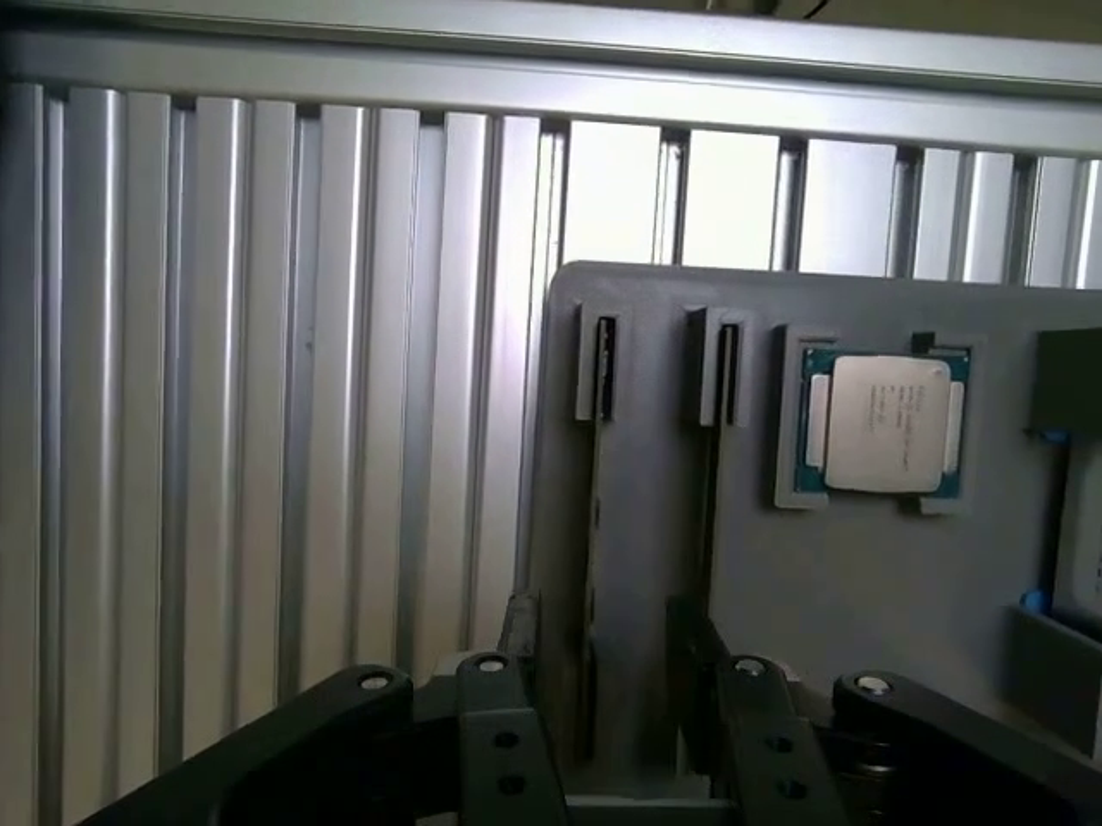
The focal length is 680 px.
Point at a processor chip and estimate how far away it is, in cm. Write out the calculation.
Location: (889, 400)
Edges: (883, 490), (892, 357)
Span in the image = √((892 − 883)² + (490 − 357)²) = 133 px
Actual span ≈ 4.2 cm
Distance from the camera = focal length × actual span ÷ span in the image = 680 × 4.2 ÷ 133 = 21.5 cm
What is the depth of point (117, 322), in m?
0.221
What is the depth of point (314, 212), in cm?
22.3
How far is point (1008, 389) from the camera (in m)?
0.222
